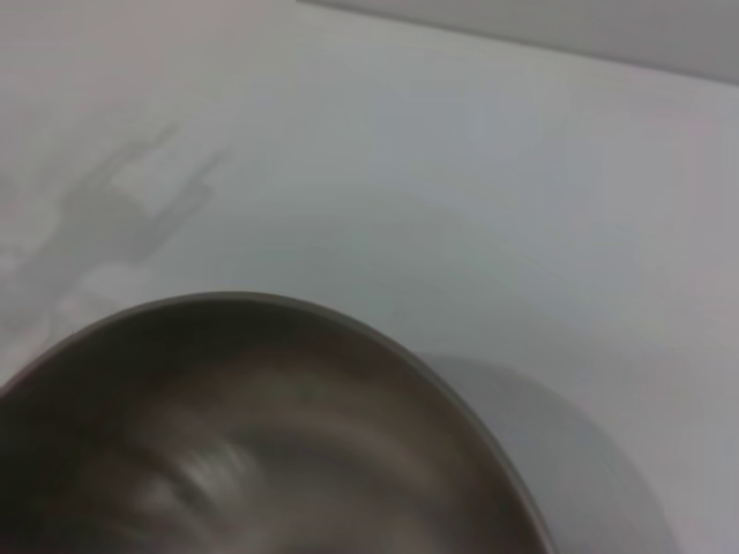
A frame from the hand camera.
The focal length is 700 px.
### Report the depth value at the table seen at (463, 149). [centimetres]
35.0

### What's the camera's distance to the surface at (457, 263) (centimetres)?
32.1

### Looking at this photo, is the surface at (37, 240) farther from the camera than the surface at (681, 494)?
yep

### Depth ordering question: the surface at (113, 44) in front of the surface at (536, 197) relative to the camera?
nope

